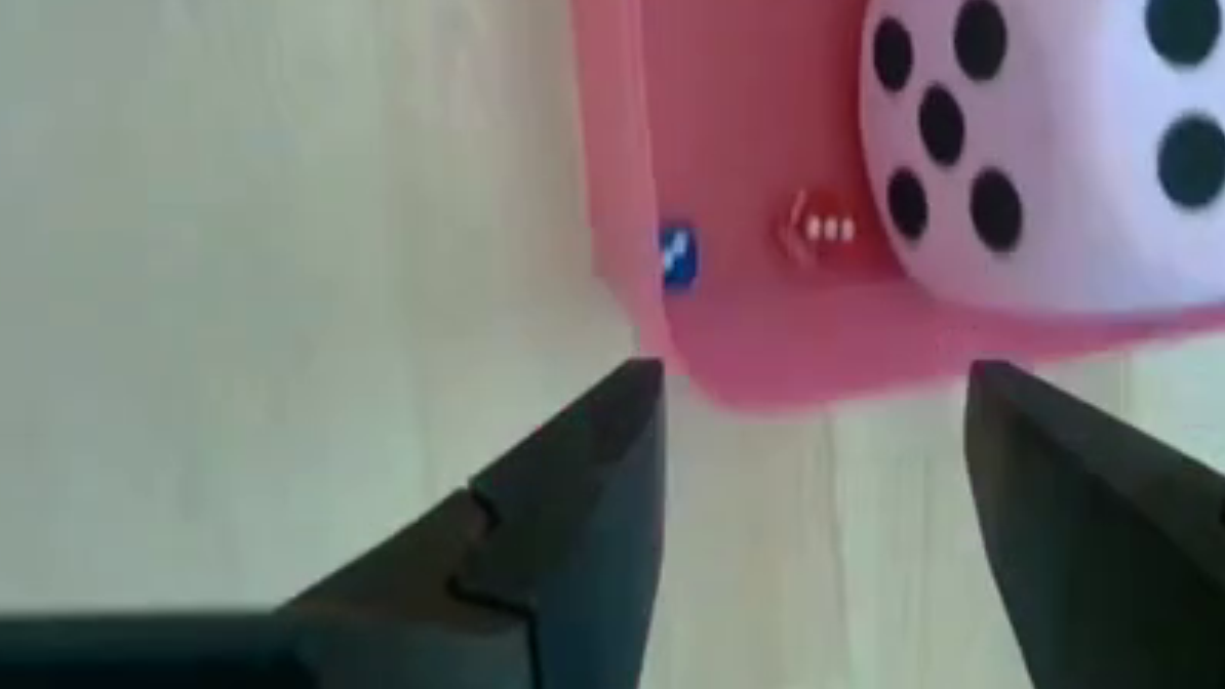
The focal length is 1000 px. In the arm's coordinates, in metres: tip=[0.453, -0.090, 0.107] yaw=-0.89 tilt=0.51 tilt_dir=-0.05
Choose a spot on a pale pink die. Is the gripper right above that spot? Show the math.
Pale pink die: pixel (1109, 90)
Where the gripper would land: (585, 327)
Error right in the picture ≈ 0.076 m
Error up in the picture ≈ 0.046 m
Picture right, in the arm's axes = (cos(yaw), sin(yaw)) = (cos(-0.89), sin(-0.89)) = (0.629, -0.777)
Picture up, in the arm's axes = (-sin(yaw), cos(yaw)) = (0.777, 0.629)
Move = error right × picture right + error up × picture up = 0.076 × (0.629, -0.777) + 0.046 × (0.777, 0.629) = (0.084, -0.030) m
Goal = tip + move = (0.453, -0.090) + (0.084, -0.030) = (0.537, -0.120) m
Length of the move = √(0.084² + (-0.030)²) = 0.089 m
Lined up (within 0.02 m)? 0.089 ≥ 0.02, so no
